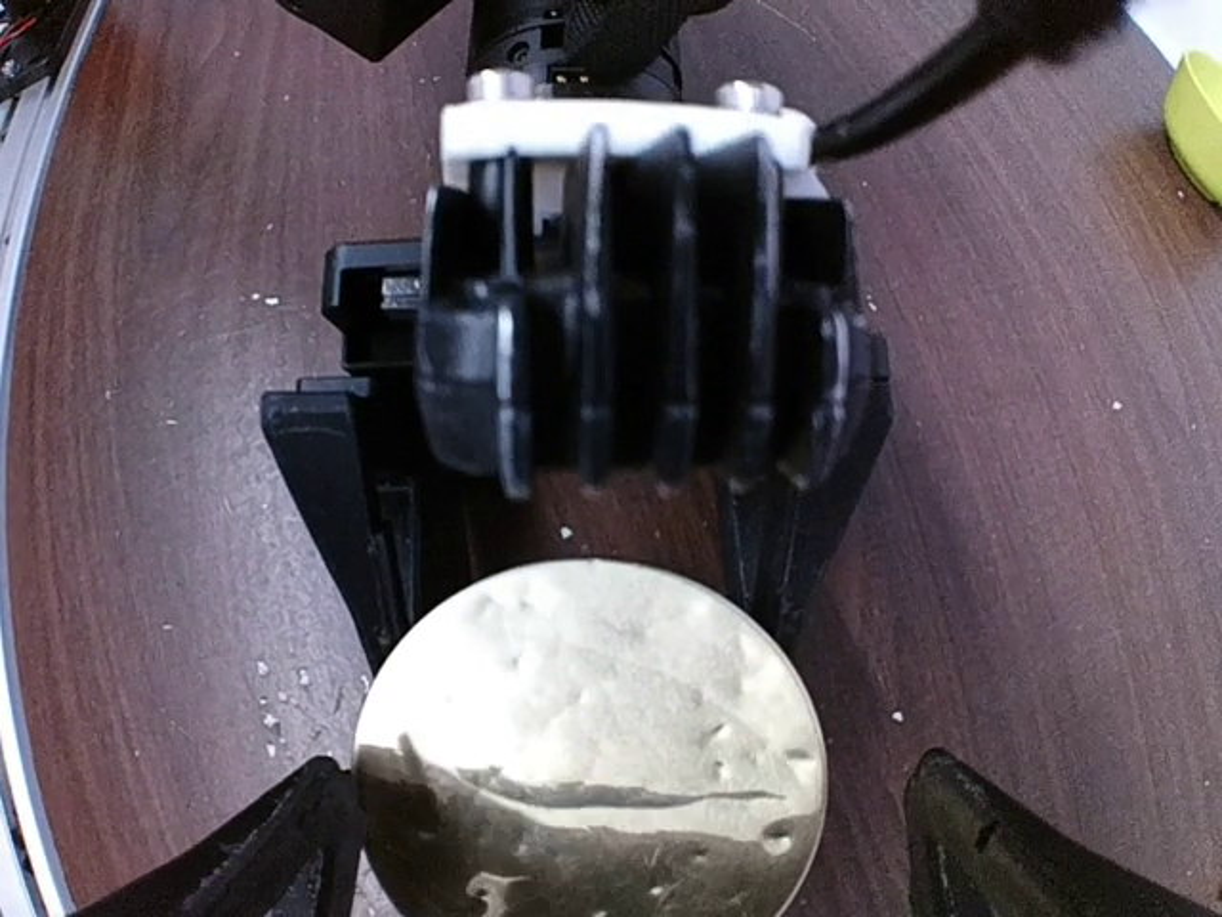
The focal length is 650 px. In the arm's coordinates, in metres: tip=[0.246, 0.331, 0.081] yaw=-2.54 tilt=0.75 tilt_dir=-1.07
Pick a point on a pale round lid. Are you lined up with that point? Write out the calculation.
Pale round lid: at (587, 740)
Where the gripper would land, going straight down: (628, 796)
Offset right in the picture ≈ -0.006 m
Offset up in the picture ≈ 0.010 m
Picture right, in the arm's axes = (cos(yaw), sin(yaw)) = (cos(-2.54), sin(-2.54)) = (-0.824, -0.566)
Picture up, in the arm's axes = (-sin(yaw), cos(yaw)) = (0.566, -0.824)
Move = offset right · picture right + offset up · picture up = -0.006 · (-0.824, -0.566) + 0.010 · (0.566, -0.824) = (0.011, -0.005) m
New position = tip + move = (0.246, 0.331) + (0.011, -0.005) = (0.257, 0.326) m
Distance to move = √(0.011² + (-0.005)²) = 0.012 m
Lined up (within 0.02 m)? 0.012 < 0.02, so yes
